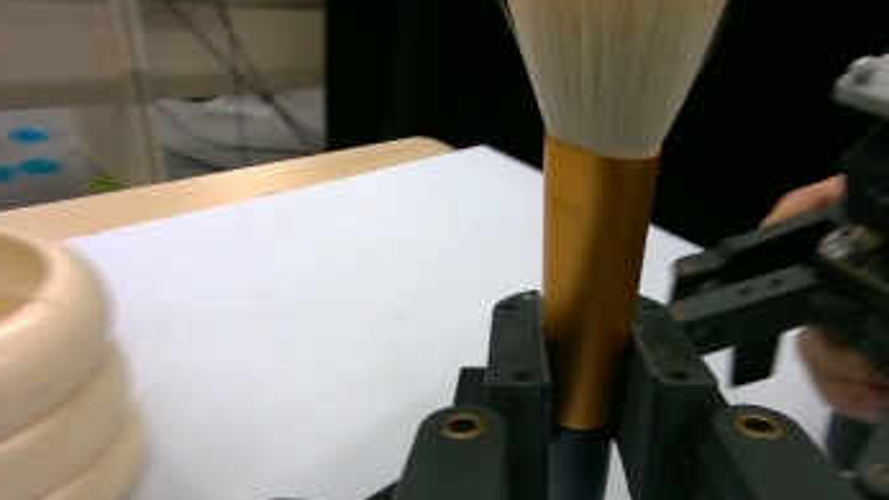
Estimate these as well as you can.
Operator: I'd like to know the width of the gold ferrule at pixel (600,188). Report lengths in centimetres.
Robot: 1.4 cm.
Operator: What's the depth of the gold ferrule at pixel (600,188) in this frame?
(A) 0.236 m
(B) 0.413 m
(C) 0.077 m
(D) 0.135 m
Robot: (C) 0.077 m
